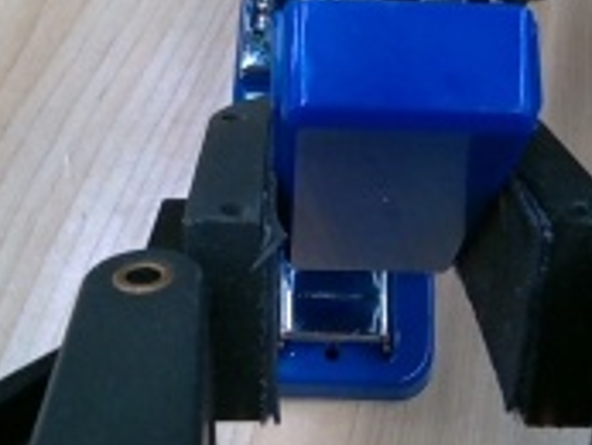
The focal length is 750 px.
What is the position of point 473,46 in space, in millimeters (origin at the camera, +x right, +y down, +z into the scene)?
(17, -17, 72)

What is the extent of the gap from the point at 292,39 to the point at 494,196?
28 millimetres

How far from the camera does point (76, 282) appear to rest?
0.19 m

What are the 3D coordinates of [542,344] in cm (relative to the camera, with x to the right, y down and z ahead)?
(2.5, 1.2, 7.5)

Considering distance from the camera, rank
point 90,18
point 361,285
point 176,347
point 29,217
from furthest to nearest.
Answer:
point 90,18 > point 29,217 > point 361,285 > point 176,347

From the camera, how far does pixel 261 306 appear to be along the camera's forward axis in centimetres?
7.4

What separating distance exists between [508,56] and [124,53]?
0.579ft

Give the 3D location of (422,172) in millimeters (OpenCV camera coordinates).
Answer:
(13, -5, 77)

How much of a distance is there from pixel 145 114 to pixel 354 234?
143 mm

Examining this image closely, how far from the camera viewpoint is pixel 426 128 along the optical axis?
71 mm

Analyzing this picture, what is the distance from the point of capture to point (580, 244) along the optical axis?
6.9 cm

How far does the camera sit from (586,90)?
0.22 meters

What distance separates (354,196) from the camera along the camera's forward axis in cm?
8.1

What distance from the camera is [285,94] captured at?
7.1 cm

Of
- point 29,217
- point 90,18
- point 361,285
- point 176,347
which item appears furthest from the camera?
point 90,18

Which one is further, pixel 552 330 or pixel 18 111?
pixel 18 111

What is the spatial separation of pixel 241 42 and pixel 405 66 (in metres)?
0.15

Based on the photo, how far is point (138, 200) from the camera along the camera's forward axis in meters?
0.20

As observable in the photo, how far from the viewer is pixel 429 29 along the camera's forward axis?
0.236ft

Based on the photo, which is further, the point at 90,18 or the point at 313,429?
the point at 90,18

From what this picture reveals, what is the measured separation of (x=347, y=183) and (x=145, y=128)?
0.482 feet

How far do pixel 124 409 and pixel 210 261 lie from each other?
0.02 meters

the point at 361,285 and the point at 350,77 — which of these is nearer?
the point at 350,77
